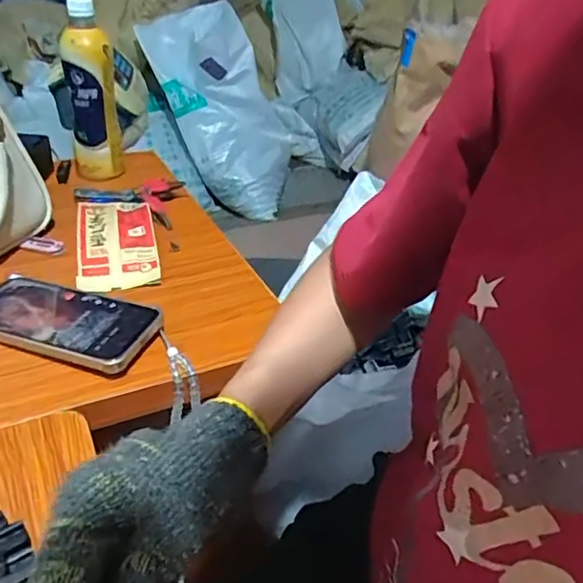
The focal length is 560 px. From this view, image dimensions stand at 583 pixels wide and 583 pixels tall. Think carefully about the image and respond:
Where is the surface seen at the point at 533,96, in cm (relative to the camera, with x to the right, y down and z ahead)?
(8.7, -7.0, 20.8)

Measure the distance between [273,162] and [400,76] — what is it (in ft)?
1.999

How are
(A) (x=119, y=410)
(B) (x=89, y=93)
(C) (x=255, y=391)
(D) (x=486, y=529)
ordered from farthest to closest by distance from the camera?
(B) (x=89, y=93), (A) (x=119, y=410), (C) (x=255, y=391), (D) (x=486, y=529)

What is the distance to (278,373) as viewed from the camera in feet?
1.050

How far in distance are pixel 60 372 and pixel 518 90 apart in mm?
375

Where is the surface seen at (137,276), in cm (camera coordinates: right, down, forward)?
(-15.5, -1.5, 55.0)

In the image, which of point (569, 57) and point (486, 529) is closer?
point (569, 57)

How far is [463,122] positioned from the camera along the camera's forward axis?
237mm

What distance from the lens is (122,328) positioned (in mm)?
461

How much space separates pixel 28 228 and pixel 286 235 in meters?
1.235

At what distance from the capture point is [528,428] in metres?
0.201

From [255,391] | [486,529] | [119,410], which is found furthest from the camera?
[119,410]

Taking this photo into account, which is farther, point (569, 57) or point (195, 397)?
point (195, 397)

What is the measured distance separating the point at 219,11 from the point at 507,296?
1.756 metres

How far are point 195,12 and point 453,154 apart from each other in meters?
1.775

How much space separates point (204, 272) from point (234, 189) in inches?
52.45

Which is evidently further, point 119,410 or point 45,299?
point 45,299

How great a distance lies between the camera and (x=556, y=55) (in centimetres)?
20.1

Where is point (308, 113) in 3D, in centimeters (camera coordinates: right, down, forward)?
(6.7, -74.0, 232.6)

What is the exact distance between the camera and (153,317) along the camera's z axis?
1.543ft

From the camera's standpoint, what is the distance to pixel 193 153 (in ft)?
5.807

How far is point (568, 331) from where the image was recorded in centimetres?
19.3

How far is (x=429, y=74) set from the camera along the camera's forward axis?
4.646 feet
